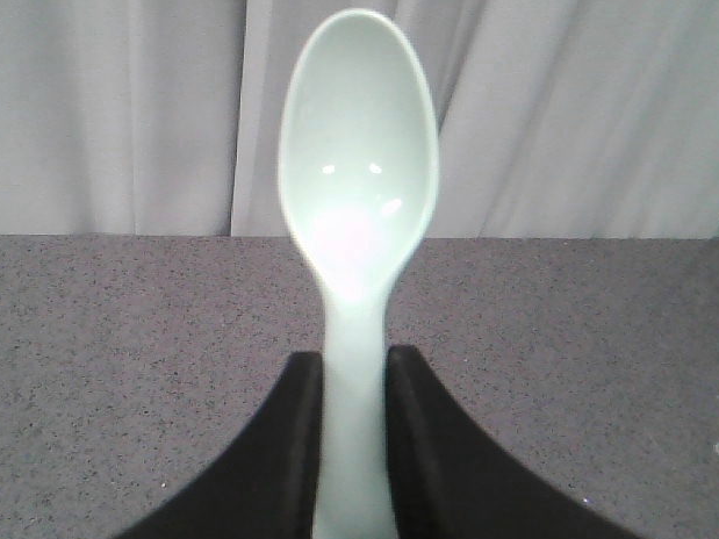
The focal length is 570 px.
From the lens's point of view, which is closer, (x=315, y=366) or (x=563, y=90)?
(x=315, y=366)

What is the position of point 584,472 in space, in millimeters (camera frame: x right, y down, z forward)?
(202, 181, 527)

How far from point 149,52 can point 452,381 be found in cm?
42.4

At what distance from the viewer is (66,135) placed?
572mm

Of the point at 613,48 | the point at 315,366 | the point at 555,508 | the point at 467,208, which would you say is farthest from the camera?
the point at 467,208

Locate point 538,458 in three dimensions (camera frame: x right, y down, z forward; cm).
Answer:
(16.2, 17.0, 53.0)

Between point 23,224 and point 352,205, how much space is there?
1.975 ft

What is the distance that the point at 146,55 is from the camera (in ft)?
1.677

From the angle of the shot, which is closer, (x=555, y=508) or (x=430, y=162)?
(x=555, y=508)

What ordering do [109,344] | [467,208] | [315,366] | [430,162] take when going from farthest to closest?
[467,208] > [109,344] > [430,162] > [315,366]

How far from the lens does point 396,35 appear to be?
133mm

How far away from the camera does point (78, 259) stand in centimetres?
61.2

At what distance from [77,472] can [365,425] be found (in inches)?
16.09

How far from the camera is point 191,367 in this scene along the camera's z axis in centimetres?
53.8

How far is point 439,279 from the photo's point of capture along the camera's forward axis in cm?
68.9

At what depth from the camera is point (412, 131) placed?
14.1cm

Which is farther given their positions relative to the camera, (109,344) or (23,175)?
(23,175)

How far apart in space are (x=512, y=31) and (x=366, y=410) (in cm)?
53.7

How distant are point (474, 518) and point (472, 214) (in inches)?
27.15

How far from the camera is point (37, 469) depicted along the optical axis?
0.448m

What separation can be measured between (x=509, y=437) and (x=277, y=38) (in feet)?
1.405

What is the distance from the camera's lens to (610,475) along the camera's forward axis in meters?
0.529

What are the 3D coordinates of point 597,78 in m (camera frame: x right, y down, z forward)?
(0.274, -0.220, 0.657)
